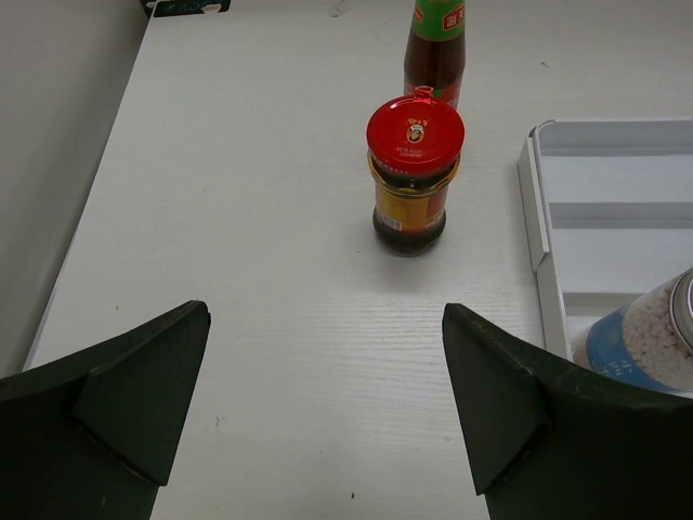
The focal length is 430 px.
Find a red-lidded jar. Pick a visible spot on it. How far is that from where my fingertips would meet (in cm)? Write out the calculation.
Where the fingertips would meet: pixel (323, 312), depth: about 14.9 cm
Red-lidded jar: pixel (415, 134), depth: about 28.3 cm
Forward = object depth - fingertip depth = 28.3 - 14.9 = 13.4 cm
Right of the fingertips: about 5.7 cm
Down from the fingertips: about -10.3 cm
Total distance = sqrt(forward^2 + right^2 + down^2) = sqrt(13.4^2 + 5.7^2 + (-10.3)^2) = 17.8 cm
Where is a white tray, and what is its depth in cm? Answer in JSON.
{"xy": [607, 184], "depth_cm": 39.2}
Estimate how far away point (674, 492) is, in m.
0.050
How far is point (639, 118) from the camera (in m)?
0.372
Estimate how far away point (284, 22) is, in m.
0.555
